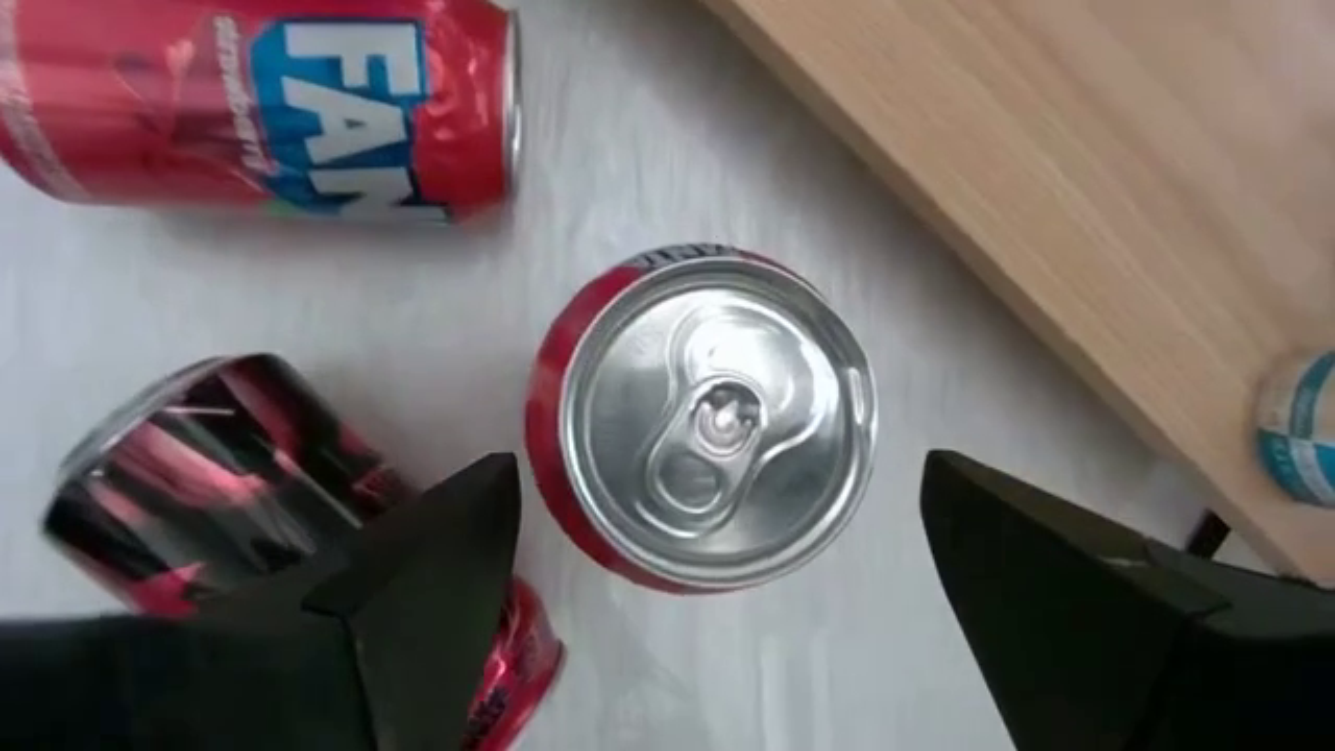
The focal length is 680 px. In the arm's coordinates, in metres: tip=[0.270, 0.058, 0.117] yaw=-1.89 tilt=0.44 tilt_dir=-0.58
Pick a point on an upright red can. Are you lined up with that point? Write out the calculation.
Upright red can: pixel (720, 428)
Going straight down, the gripper lands at: (717, 481)
Gap right in the image: about 0.001 m
Gap up in the image: about 0.009 m
Image right, in the arm's axes = (cos(yaw), sin(yaw)) = (cos(-1.89), sin(-1.89)) = (-0.314, -0.949)
Image up, in the arm's axes = (-sin(yaw), cos(yaw)) = (0.949, -0.314)
Move = gap right * image right + gap up * image up = 0.001 * (-0.314, -0.949) + 0.009 * (0.949, -0.314) = (0.008, -0.004) m
Target = tip + move = (0.270, 0.058) + (0.008, -0.004) = (0.278, 0.054) m
Distance to move = sqrt(0.008^2 + (-0.004)^2) = 0.009 m
Lined up (within 0.02 m)? 0.009 < 0.02, so yes
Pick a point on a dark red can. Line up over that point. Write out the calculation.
Dark red can: pixel (209, 470)
Going straight down, the gripper lands at: (717, 481)
Gap right in the image: about -0.111 m
Gap up in the image: about -0.002 m
Image right, in the arm's axes = (cos(yaw), sin(yaw)) = (cos(-1.89), sin(-1.89)) = (-0.314, -0.949)
Image up, in the arm's axes = (-sin(yaw), cos(yaw)) = (0.949, -0.314)
Move = gap right * image right + gap up * image up = -0.111 * (-0.314, -0.949) + (-0.002) * (0.949, -0.314) = (0.033, 0.106) m
Target = tip + move = (0.270, 0.058) + (0.033, 0.106) = (0.303, 0.164) m
Distance to move = sqrt(0.033^2 + 0.106^2) = 0.111 m
Lined up already (within 0.02 m)? 0.111 >= 0.02, so no
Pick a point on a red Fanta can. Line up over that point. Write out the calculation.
Red Fanta can: pixel (272, 105)
Going straight down, the gripper lands at: (717, 481)
Gap right in the image: about -0.098 m
Gap up in the image: about 0.086 m
Image right, in the arm's axes = (cos(yaw), sin(yaw)) = (cos(-1.89), sin(-1.89)) = (-0.314, -0.949)
Image up, in the arm's axes = (-sin(yaw), cos(yaw)) = (0.949, -0.314)
Move = gap right * image right + gap up * image up = -0.098 * (-0.314, -0.949) + 0.086 * (0.949, -0.314) = (0.112, 0.066) m
Target = tip + move = (0.270, 0.058) + (0.112, 0.066) = (0.382, 0.124) m
Distance to move = sqrt(0.112^2 + 0.066^2) = 0.130 m
Lined up already (within 0.02 m)? 0.130 >= 0.02, so no
